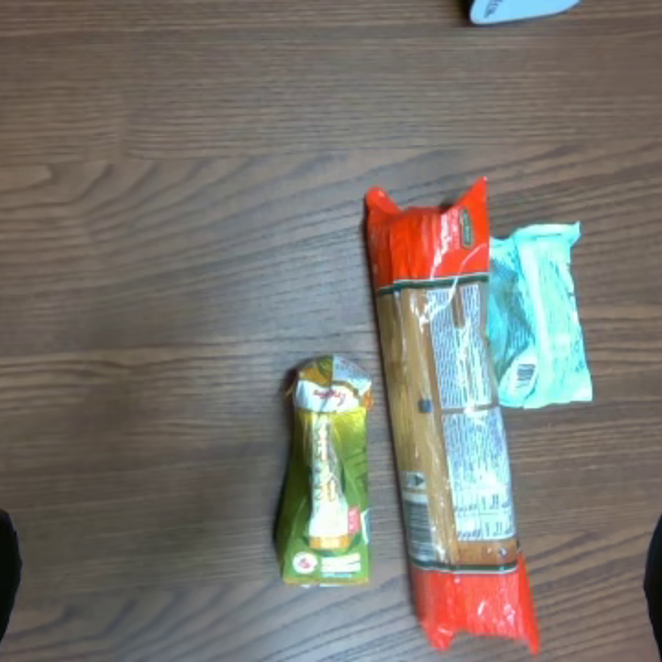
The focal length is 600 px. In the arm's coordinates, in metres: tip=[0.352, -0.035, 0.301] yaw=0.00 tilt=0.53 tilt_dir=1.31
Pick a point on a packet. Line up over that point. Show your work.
Packet: at (427, 241)
Spot straight below the gripper: (251, 408)
Error right in the picture: about 0.105 m
Error up in the picture: about 0.107 m
Picture right, in the arm's axes = (cos(yaw), sin(yaw)) = (cos(0.00), sin(0.00)) = (1.000, 0.000)
Picture up, in the arm's axes = (-sin(yaw), cos(yaw)) = (0.000, 1.000)
Move = error right * picture right + error up * picture up = 0.105 * (1.000, 0.000) + 0.107 * (0.000, 1.000) = (0.105, 0.107) m
Goal = tip + move = (0.352, -0.035) + (0.105, 0.107) = (0.457, 0.072) m
Length of the move = sqrt(0.105^2 + 0.107^2) = 0.150 m
Lined up before the move (within 0.02 m)? 0.150 >= 0.02, so no
